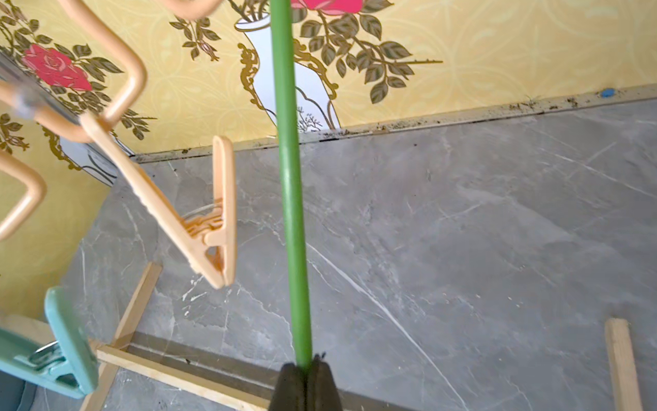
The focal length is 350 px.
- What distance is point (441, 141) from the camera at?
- 50.8 cm
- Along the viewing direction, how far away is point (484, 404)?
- 34.6 cm
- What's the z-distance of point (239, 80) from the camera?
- 57.2 cm
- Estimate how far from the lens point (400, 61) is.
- 49.9 cm
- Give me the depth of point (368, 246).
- 46.5 cm
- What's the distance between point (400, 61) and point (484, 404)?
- 39.5 cm
